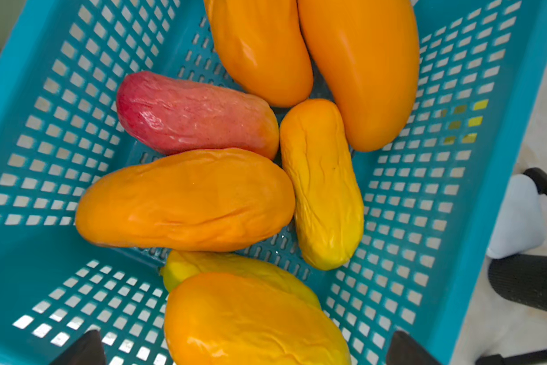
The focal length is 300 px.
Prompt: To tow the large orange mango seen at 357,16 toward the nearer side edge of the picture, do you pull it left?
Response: No.

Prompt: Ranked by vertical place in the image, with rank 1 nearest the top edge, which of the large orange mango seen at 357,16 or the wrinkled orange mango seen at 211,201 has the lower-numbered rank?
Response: The large orange mango.

